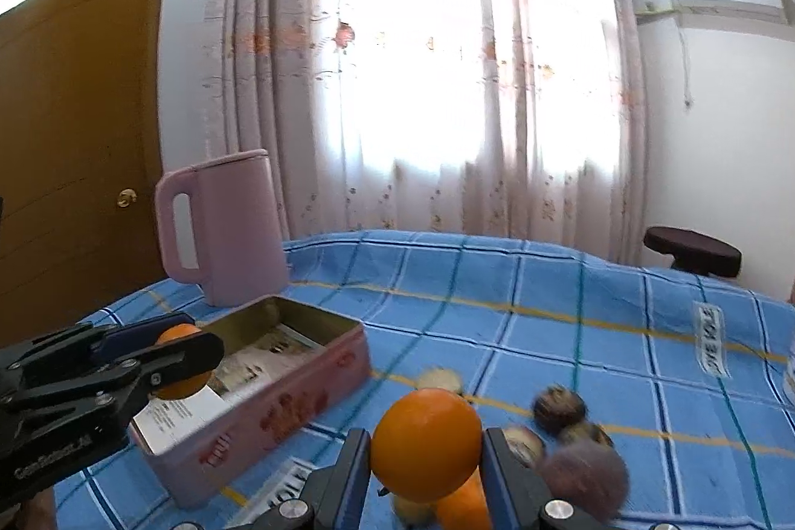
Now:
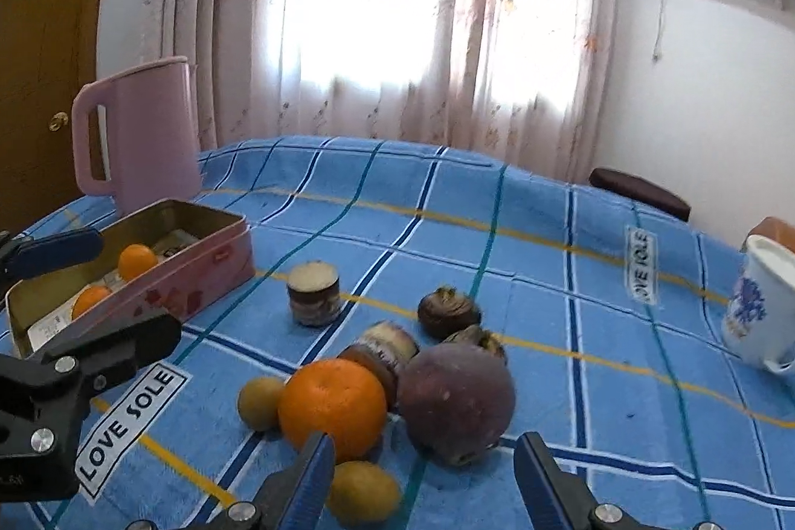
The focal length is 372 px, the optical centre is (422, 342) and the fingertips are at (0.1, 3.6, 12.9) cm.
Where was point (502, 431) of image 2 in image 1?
[619, 508]
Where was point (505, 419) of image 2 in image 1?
[621, 499]
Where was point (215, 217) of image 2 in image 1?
[320, 315]
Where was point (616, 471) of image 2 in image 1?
out of view
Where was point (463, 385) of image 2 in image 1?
[592, 477]
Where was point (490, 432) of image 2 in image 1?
[612, 511]
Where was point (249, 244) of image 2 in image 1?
[366, 348]
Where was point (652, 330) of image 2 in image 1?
[725, 401]
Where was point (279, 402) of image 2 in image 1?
[434, 502]
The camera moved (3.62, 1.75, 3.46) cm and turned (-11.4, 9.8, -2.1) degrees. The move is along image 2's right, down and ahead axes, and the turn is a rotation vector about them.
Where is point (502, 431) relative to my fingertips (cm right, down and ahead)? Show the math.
Same point in image 1: (619, 508)
Lens distortion: too large to triangulate
Estimated depth ≈ 14.9 cm
Right of the camera ≈ 3.3 cm
Down from the camera ≈ 3.7 cm
Offset = (right, down, depth) - fingertips = (3.3, 3.7, 14.9) - (0.1, 3.6, 12.9) = (3.2, 0.1, 2.0) cm
Between the fingers? no
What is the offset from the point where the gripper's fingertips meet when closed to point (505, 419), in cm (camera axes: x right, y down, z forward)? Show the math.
Same point in image 1: (621, 499)
Lens distortion: too large to triangulate
Estimated depth ≈ 14.7 cm
Right of the camera ≈ 3.4 cm
Down from the camera ≈ 3.2 cm
Offset = (right, down, depth) - fingertips = (3.4, 3.2, 14.7) - (0.1, 3.6, 12.9) = (3.3, -0.4, 1.8) cm
Between the fingers? no
